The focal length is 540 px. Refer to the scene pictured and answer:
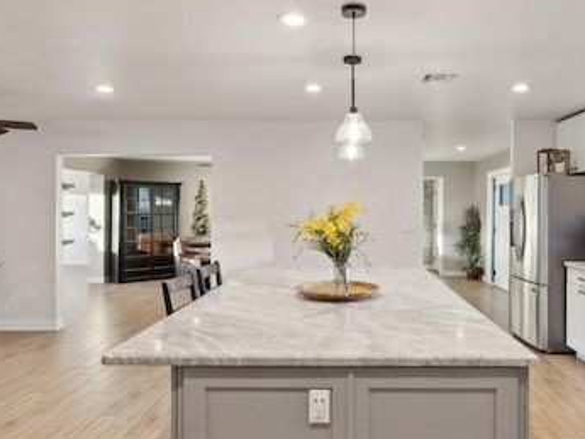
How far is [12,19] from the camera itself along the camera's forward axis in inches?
119

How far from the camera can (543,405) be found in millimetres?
3634

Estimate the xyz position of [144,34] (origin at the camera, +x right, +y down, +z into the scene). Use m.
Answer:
(-0.84, -1.07, 3.20)

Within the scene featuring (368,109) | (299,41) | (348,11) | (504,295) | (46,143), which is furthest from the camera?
(504,295)

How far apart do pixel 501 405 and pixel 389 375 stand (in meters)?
0.40

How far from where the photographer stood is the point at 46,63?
12.8 feet

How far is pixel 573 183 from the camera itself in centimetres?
480

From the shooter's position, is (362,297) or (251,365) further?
(362,297)

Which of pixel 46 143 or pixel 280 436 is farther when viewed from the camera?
pixel 46 143

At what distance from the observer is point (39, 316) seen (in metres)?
6.45

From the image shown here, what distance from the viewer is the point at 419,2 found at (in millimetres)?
2550

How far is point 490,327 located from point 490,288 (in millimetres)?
7208

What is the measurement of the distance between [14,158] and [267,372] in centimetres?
558

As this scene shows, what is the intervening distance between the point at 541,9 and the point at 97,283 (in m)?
9.20

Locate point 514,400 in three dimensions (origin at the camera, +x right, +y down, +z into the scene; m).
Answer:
(0.77, 0.63, 1.81)

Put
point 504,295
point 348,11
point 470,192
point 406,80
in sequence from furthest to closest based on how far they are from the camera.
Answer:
point 470,192
point 504,295
point 406,80
point 348,11

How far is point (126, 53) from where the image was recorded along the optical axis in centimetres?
359

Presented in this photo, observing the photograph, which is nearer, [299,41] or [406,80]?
[299,41]

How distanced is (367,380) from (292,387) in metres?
0.26

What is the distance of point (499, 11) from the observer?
104 inches

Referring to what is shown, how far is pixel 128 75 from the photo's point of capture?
13.7 feet

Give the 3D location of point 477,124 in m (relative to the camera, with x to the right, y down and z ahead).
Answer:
(2.13, -1.09, 6.01)

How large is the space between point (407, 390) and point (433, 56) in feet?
7.75
